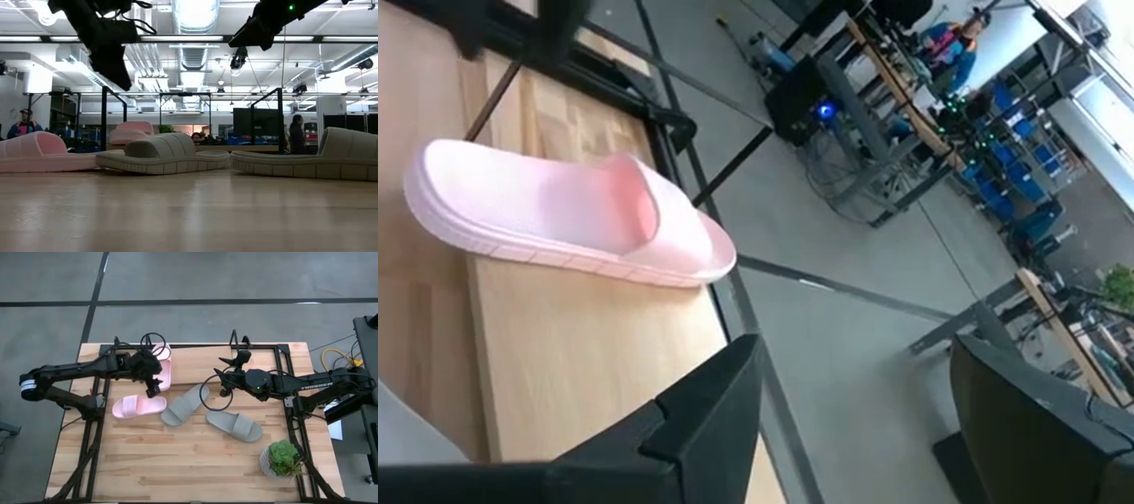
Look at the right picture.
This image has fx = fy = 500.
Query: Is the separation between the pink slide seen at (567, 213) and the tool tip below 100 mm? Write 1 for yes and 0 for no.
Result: 0
